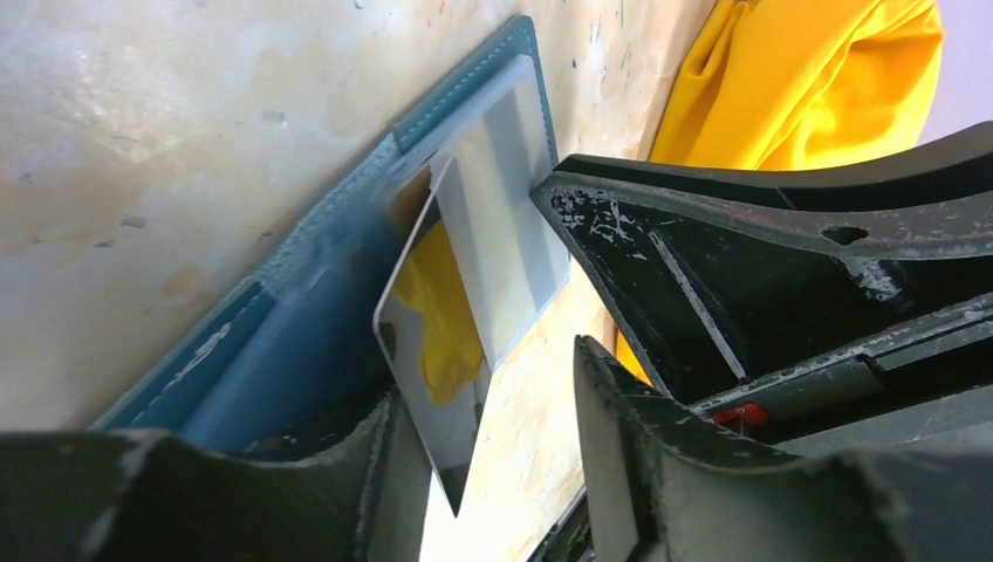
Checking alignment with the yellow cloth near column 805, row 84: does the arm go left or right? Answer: It's right for the yellow cloth near column 805, row 84.
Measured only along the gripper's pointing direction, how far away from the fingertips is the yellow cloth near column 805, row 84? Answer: Roughly 140 millimeters ahead of the tips.
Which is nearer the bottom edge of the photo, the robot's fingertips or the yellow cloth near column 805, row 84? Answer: The robot's fingertips are closer to the bottom edge than the yellow cloth near column 805, row 84.
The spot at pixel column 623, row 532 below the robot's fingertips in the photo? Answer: Yes.
